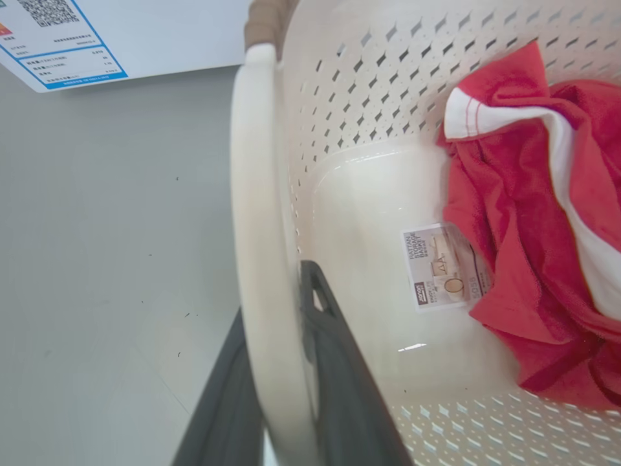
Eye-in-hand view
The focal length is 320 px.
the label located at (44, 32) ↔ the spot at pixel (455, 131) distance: 0.28 m
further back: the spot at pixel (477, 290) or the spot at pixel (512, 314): the spot at pixel (477, 290)
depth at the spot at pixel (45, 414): 0.21 m
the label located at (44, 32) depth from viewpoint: 0.21 m
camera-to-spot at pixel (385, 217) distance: 0.24 m
